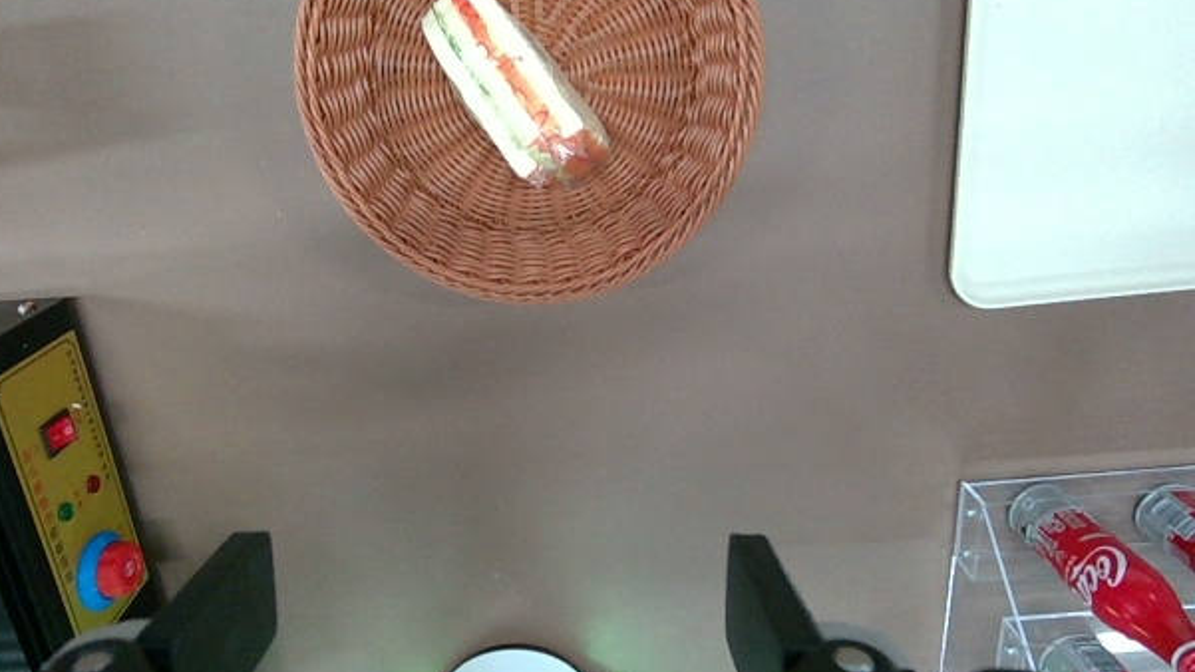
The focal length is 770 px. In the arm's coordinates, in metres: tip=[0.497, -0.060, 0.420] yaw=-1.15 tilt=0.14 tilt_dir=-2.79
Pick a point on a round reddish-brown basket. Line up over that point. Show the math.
Round reddish-brown basket: at (398, 189)
Going straight down, the gripper lands at: (548, 199)
Error right in the image ~ -0.104 m
Error up in the image ~ 0.010 m
Image right, in the arm's axes = (cos(yaw), sin(yaw)) = (cos(-1.15), sin(-1.15)) = (0.408, -0.913)
Image up, in the arm's axes = (-sin(yaw), cos(yaw)) = (0.913, 0.408)
Move = error right * image right + error up * image up = -0.104 * (0.408, -0.913) + 0.010 * (0.913, 0.408) = (-0.033, 0.099) m
Goal = tip + move = (0.497, -0.060) + (-0.033, 0.099) = (0.464, 0.039) m
Distance to move = sqrt((-0.033)**2 + 0.099**2) = 0.104 m
Lined up to begin with (within 0.02 m)? 0.104 >= 0.02, so no
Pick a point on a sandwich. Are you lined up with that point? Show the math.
Sandwich: at (517, 88)
Going straight down, the gripper lands at: (548, 199)
Error right in the image ~ -0.013 m
Error up in the image ~ 0.080 m
Image right, in the arm's axes = (cos(yaw), sin(yaw)) = (cos(-1.15), sin(-1.15)) = (0.408, -0.913)
Image up, in the arm's axes = (-sin(yaw), cos(yaw)) = (0.913, 0.408)
Move = error right * image right + error up * image up = -0.013 * (0.408, -0.913) + 0.080 * (0.913, 0.408) = (0.068, 0.045) m
Goal = tip + move = (0.497, -0.060) + (0.068, 0.045) = (0.565, -0.015) m
Distance to move = sqrt(0.068**2 + 0.045**2) = 0.082 m
Lined up (within 0.02 m)? 0.082 >= 0.02, so no
